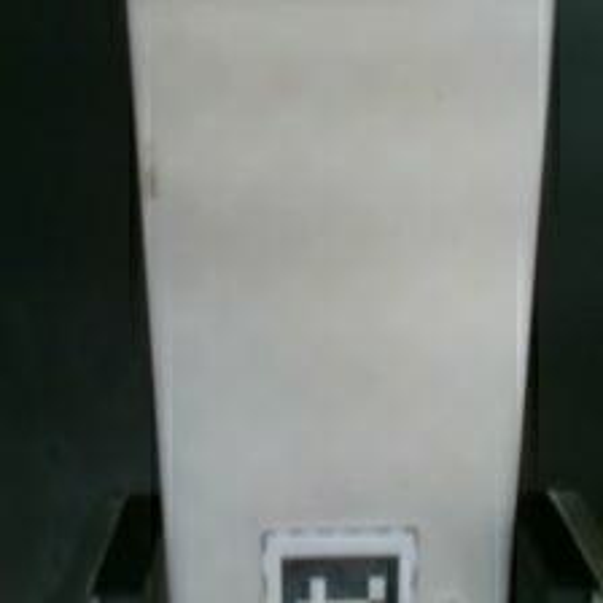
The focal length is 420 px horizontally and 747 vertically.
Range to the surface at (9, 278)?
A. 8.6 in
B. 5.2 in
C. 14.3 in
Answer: A.
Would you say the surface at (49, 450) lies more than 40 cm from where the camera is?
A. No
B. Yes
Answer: A.
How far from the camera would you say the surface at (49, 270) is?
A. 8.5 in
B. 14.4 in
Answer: A.
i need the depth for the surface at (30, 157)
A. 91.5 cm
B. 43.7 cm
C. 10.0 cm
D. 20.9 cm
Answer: D.
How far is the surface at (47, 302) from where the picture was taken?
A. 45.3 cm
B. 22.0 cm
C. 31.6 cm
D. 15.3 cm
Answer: B.
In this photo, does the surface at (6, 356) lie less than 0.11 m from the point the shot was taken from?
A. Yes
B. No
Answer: B.
